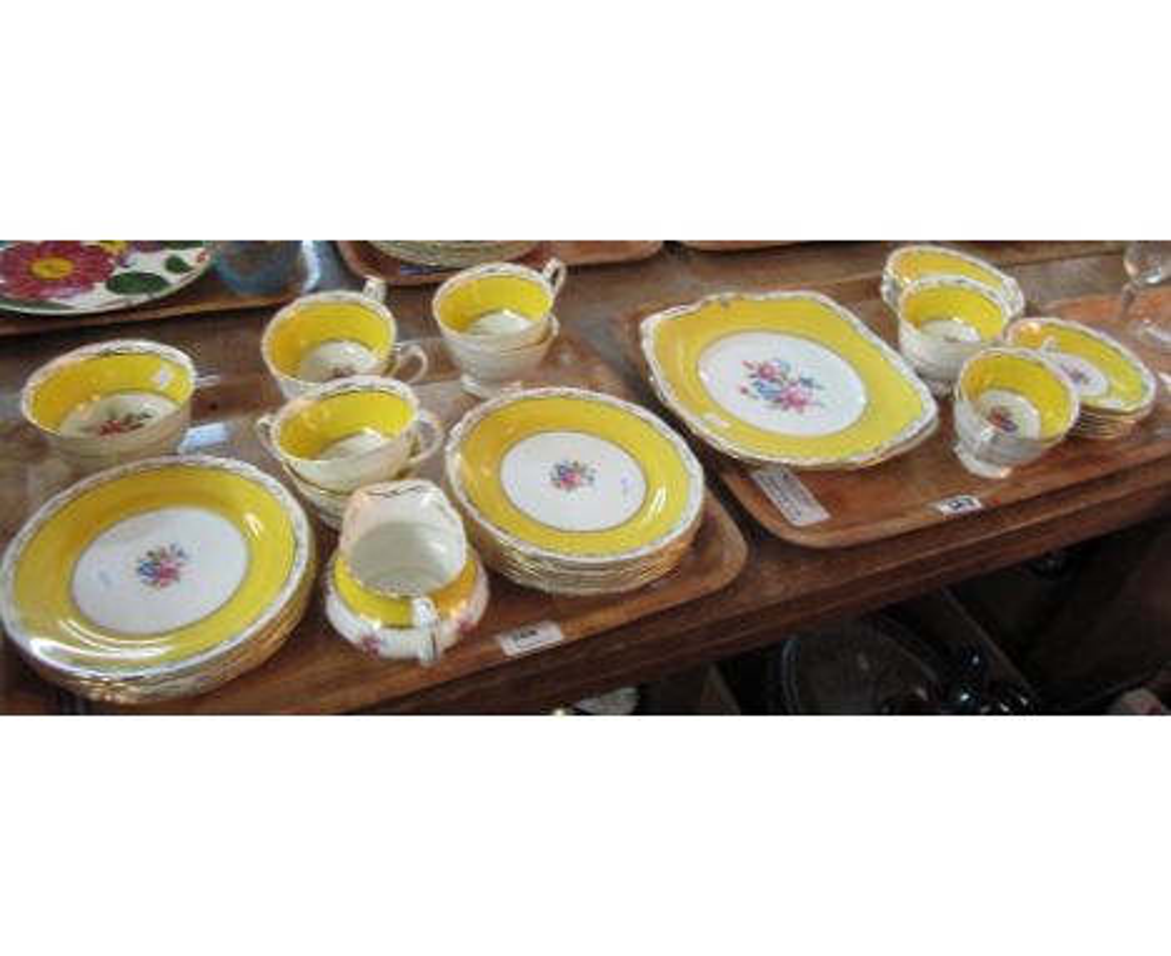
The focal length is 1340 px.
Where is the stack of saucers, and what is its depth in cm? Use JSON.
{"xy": [574, 491], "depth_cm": 84.9}
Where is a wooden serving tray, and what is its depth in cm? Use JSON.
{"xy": [534, 259], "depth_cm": 108.4}
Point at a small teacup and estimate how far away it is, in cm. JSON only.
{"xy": [351, 434], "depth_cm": 83.9}
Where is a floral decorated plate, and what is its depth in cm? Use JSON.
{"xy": [786, 381], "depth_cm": 96.9}
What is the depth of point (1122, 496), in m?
0.969
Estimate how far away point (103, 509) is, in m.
0.800
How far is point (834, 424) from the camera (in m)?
0.940
